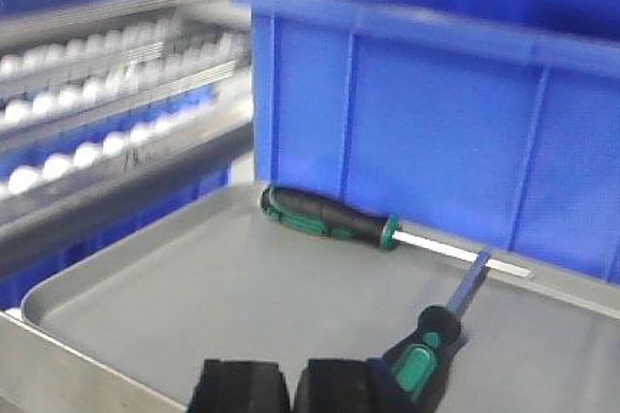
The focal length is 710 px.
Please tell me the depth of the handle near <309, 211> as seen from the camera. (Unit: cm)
Approximately 53.5 centimeters
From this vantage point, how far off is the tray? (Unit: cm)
Approximately 38.5 centimeters
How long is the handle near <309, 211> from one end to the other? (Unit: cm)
Approximately 10.8 centimeters
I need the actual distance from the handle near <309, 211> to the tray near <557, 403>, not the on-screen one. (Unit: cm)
Approximately 22.6 centimeters
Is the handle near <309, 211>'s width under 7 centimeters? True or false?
True
